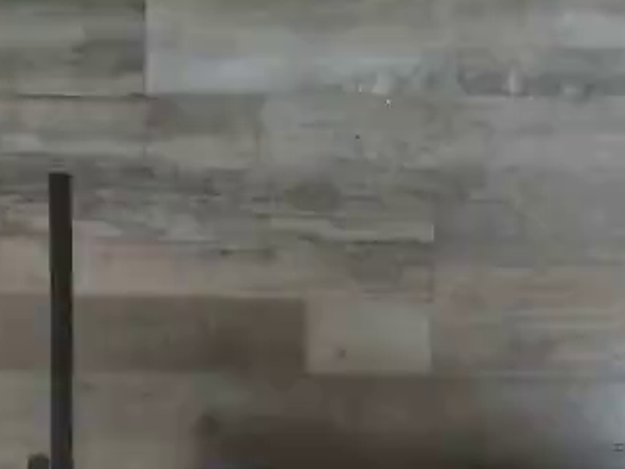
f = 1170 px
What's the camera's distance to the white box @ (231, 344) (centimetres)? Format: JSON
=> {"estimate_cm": null}
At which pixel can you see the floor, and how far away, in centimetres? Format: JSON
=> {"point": [502, 223], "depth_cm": 98.5}
